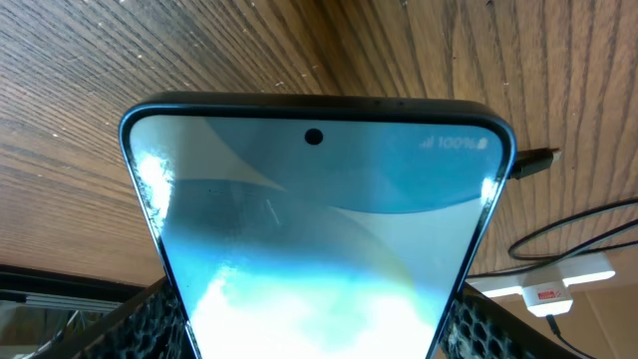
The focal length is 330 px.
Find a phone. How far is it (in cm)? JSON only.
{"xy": [317, 195], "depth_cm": 6.8}
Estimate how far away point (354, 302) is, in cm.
8.5
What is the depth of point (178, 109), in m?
0.060
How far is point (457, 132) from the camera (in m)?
0.059
